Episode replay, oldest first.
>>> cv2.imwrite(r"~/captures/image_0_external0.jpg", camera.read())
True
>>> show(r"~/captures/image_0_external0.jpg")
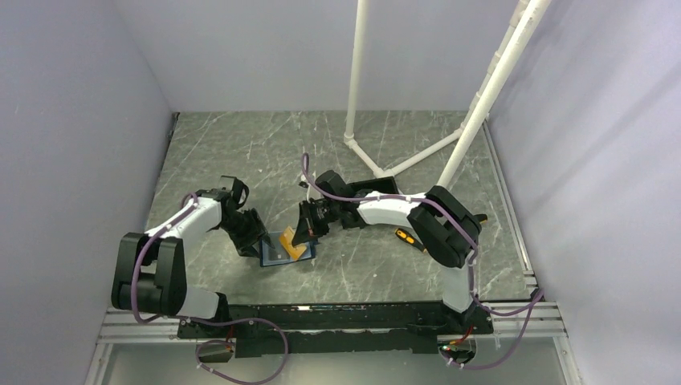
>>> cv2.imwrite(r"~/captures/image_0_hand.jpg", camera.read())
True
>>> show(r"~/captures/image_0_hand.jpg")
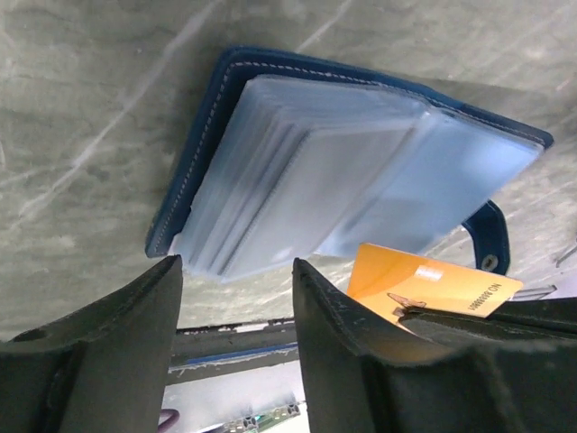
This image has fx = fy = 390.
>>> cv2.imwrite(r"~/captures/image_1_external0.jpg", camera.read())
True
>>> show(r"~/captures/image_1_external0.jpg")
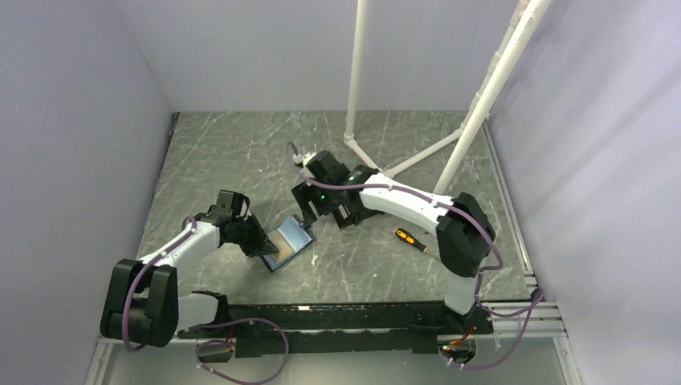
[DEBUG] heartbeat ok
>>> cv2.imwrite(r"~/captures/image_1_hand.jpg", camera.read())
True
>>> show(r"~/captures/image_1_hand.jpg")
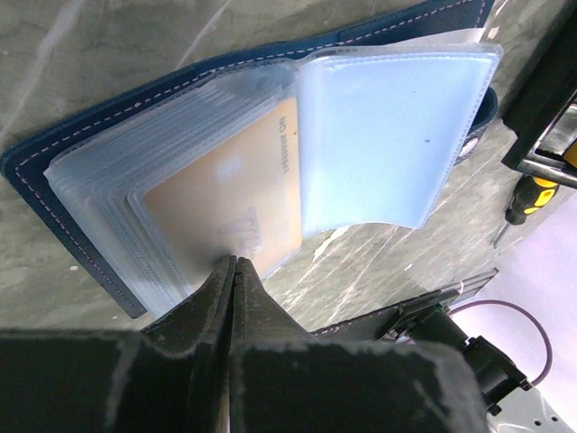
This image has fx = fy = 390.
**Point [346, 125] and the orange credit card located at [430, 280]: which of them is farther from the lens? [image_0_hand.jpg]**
orange credit card located at [430, 280]

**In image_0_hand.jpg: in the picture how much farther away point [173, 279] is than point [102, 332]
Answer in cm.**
5.5

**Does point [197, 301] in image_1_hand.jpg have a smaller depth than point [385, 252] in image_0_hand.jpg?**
Yes.

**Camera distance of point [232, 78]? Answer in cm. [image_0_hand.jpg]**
11.0

